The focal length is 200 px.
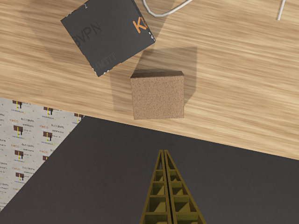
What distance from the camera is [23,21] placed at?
0.27 metres

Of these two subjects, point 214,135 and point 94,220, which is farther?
point 94,220

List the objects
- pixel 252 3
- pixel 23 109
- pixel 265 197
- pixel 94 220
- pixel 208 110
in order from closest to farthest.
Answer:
1. pixel 252 3
2. pixel 208 110
3. pixel 94 220
4. pixel 265 197
5. pixel 23 109

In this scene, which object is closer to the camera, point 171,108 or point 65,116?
point 171,108

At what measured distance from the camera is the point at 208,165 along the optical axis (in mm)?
774

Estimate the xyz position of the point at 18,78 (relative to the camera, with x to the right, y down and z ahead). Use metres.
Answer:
(-0.192, -0.049, 0.295)

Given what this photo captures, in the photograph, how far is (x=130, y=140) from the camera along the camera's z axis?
824 mm

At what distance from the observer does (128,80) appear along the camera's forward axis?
0.29 metres

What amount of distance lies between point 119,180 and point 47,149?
0.81 meters

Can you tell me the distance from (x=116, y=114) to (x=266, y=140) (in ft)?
0.79

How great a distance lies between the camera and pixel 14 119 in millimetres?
1150

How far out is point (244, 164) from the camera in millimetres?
838

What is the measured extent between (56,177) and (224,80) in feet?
1.67

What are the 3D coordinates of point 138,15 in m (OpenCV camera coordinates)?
(-0.011, -0.094, 0.195)

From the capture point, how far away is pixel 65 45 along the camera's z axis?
0.28m

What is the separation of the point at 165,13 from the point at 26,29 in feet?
0.61

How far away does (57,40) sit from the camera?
273 mm
